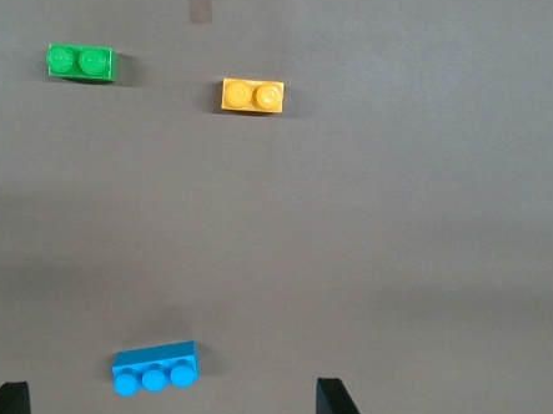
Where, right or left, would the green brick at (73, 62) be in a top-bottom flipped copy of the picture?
left

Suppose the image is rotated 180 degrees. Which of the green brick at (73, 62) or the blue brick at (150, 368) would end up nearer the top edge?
the blue brick

